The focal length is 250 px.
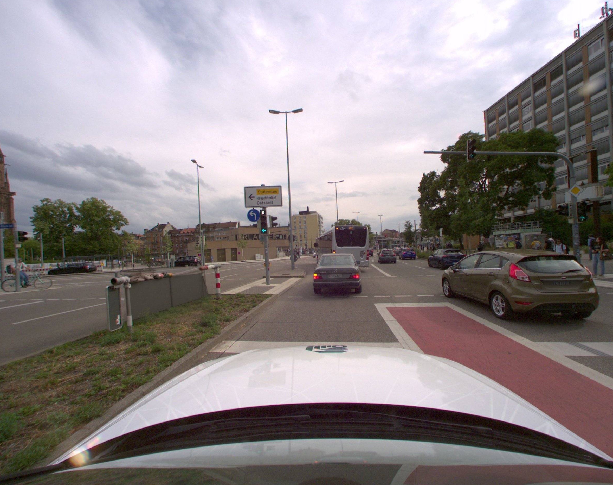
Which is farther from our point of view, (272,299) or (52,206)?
(52,206)

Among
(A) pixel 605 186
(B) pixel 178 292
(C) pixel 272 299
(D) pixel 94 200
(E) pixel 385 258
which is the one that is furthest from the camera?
(D) pixel 94 200

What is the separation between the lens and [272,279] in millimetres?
13991

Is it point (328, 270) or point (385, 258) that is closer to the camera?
point (328, 270)

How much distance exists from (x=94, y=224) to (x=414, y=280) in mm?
95868

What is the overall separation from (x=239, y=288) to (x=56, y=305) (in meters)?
5.85

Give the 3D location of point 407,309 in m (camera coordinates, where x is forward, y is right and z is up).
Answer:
(6.13, 2.55, -1.66)

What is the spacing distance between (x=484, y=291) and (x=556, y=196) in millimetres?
66241

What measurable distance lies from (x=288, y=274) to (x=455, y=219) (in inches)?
555

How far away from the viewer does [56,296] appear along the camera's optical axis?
11.3 metres

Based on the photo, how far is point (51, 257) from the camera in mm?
75488

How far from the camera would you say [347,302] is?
7.38 m

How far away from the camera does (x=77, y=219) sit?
83.0m

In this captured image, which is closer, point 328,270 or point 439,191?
point 328,270

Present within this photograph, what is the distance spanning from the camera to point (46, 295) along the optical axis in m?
11.6

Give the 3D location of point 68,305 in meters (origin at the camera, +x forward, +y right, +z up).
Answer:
(8.94, -7.90, -2.08)

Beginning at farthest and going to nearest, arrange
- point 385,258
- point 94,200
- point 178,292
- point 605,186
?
point 94,200, point 385,258, point 605,186, point 178,292

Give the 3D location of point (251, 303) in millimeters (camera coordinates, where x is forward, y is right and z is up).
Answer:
(7281, -1546, -1711)

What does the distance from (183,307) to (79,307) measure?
3.96 metres

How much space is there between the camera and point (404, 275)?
14.0m

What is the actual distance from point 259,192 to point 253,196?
32 cm

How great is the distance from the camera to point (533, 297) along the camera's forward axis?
4.25m

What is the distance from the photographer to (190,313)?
6218mm
